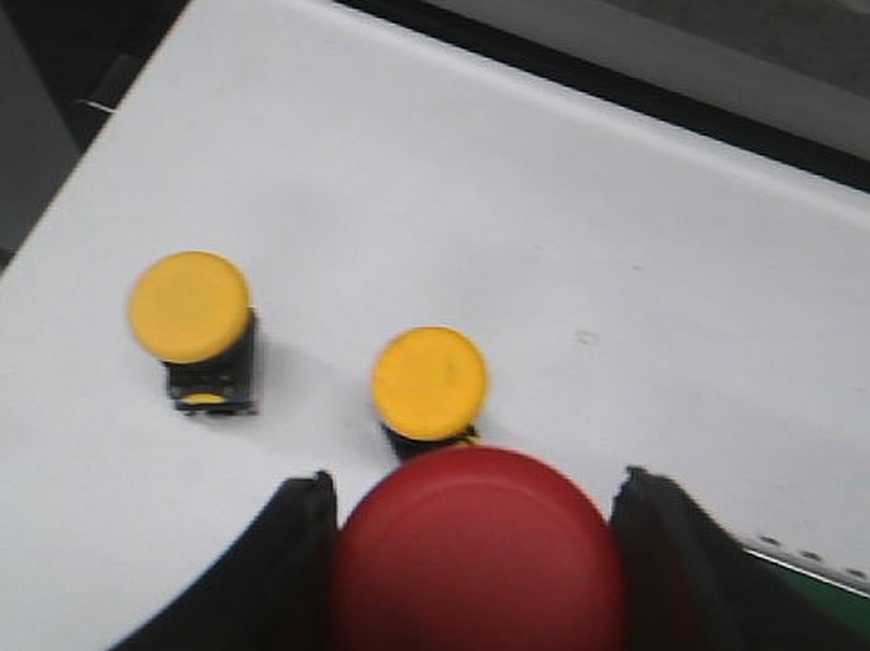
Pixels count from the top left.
If a crop mistakenly cut the yellow button at pixel (190, 297) out of the photo, which half was removed, right or left?
Answer: left
Which way, rightward or leftward in the camera's view, must the yellow button at pixel (190, 297) be slid to knock into the red button at pixel (476, 574)?
Answer: rightward
Suppose a haze effect is added that grows stronger toward the bottom of the picture; which of the yellow button at pixel (190, 297) or the red button at pixel (476, 574) looks hazier?
Answer: the red button
Would the red button at pixel (476, 574) need a longer hook than the yellow button at pixel (190, 297) to pull it in to the camera?
Answer: no
